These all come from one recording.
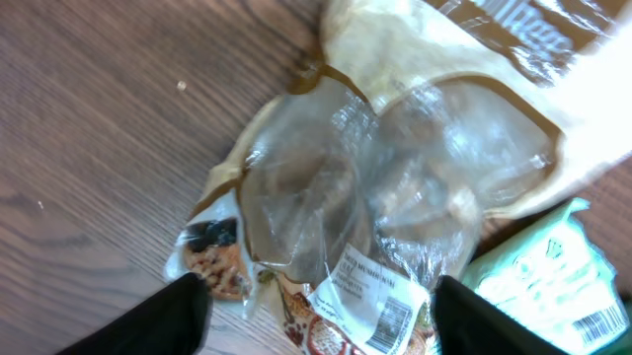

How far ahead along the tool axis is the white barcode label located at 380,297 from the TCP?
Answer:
1.1 cm along the approach axis.
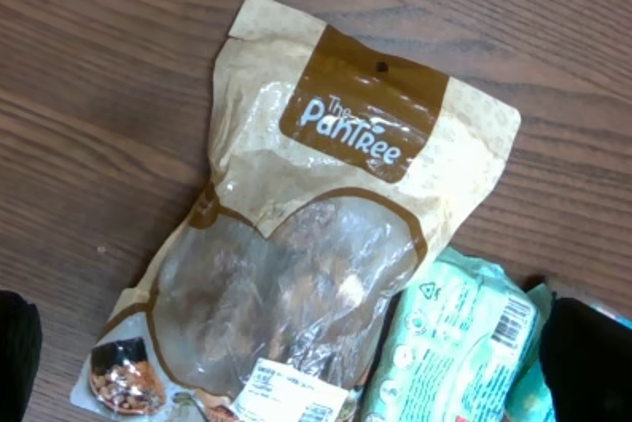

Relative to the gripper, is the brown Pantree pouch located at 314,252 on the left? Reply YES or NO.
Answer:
NO.
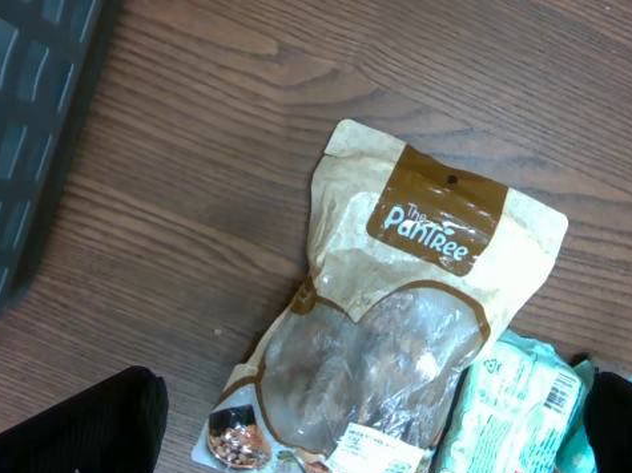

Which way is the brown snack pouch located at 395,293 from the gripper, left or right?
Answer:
Right, that's it.
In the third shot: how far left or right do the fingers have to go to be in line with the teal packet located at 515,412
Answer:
About 9.2 cm to the right.
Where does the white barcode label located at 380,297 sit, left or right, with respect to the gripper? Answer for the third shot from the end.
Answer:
The answer is right.
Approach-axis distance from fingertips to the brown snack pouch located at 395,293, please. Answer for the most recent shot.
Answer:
Something like 13.6 cm.
